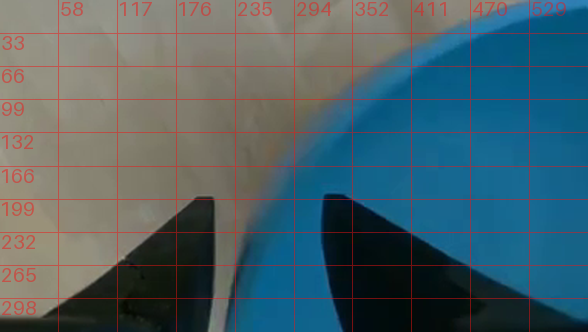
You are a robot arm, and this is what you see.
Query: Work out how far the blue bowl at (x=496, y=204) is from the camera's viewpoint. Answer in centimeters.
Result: 16.0
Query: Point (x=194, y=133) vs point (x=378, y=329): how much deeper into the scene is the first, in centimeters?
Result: 7.2
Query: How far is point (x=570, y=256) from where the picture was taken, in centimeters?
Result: 16.7
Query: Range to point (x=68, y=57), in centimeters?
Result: 13.9
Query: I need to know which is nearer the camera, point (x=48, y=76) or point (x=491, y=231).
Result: point (x=48, y=76)
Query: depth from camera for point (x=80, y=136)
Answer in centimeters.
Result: 14.5
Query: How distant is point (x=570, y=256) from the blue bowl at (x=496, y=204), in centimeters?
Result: 2.9
